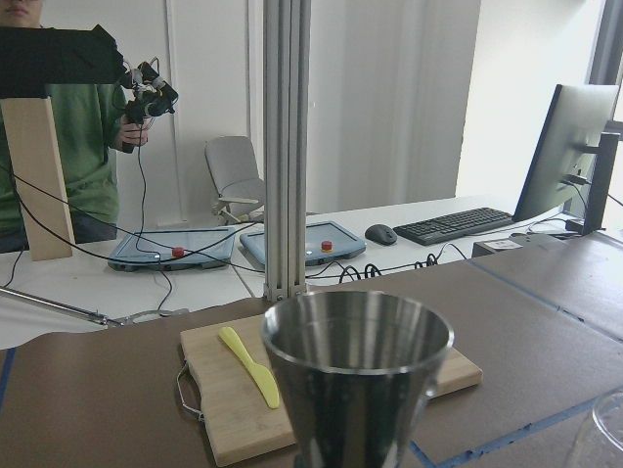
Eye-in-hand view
Please tell me the depth of the person at (x=89, y=156) as seen from the camera. Answer: About 145 centimetres from the camera.
Which has more distance from the camera: the spot at (x=598, y=267) or the spot at (x=204, y=424)? Answer: The spot at (x=598, y=267), I'd say.
Who is nearer to the camera, the spot at (x=245, y=172) or the spot at (x=84, y=203)? Answer: The spot at (x=84, y=203) is closest.
What's the range from the camera to the spot at (x=582, y=173)? Answer: 124 centimetres, roughly.
The spot at (x=152, y=77) — depth? Answer: 120 centimetres or so.
What's the depth to the spot at (x=469, y=241)? Answer: About 132 centimetres.
